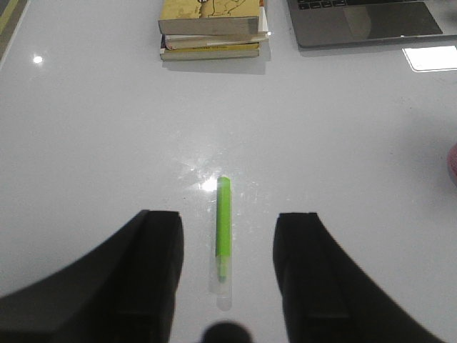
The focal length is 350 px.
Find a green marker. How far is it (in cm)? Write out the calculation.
Location: (224, 193)
Edge pixels: (223, 176), (223, 292)
Span in pixels = 292 − 176 = 116 px
Actual span ≈ 12.5 cm
Distance from the camera = focal length × actual span ÷ span in pixels = 350 × 12.5 ÷ 116 = 37.7 cm
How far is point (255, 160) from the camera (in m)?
0.437
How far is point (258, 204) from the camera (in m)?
0.403
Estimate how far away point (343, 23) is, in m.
0.567
